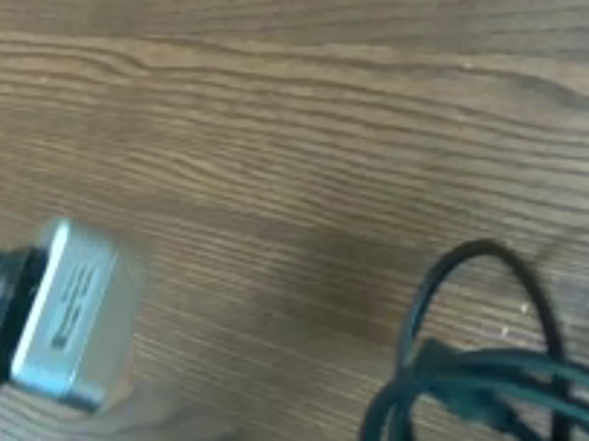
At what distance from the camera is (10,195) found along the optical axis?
0.50 meters

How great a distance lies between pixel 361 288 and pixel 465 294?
0.04 m

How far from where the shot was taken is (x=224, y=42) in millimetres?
414

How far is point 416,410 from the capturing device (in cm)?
35.9

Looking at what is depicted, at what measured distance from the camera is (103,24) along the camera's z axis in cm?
45.8

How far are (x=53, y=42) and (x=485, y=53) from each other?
0.768 feet

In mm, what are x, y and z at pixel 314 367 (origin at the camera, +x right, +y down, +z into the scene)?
(7, 60, 384)

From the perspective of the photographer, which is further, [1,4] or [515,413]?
[1,4]

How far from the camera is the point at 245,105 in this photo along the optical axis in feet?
1.34

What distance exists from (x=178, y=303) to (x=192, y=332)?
15 millimetres

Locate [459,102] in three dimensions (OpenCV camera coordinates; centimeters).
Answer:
(5.8, -4.2, 35.2)

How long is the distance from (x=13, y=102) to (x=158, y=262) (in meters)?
0.14

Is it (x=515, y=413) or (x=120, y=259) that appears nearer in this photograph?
(x=120, y=259)

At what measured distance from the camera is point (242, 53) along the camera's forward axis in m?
0.41

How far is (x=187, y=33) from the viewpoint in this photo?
0.43 meters

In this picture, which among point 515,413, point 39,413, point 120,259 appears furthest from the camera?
point 39,413

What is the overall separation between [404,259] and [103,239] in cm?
16.6

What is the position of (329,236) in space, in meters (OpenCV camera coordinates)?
(0.013, 0.007, 0.382)

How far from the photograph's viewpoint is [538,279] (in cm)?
33.4

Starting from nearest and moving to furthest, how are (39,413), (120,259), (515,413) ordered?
(120,259)
(515,413)
(39,413)

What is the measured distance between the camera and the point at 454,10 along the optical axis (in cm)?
35.3

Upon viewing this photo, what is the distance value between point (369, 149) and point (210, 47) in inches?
3.71
